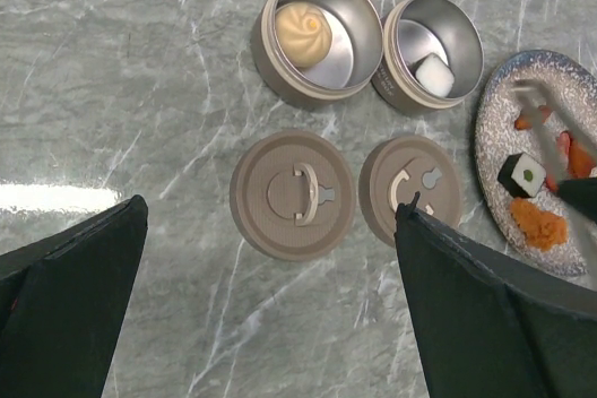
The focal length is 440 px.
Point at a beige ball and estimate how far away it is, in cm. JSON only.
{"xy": [304, 34], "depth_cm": 38.9}
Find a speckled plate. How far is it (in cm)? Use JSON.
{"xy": [583, 96], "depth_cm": 57.4}
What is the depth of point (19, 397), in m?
0.081
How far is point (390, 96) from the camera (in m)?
0.438
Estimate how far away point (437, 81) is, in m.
0.449
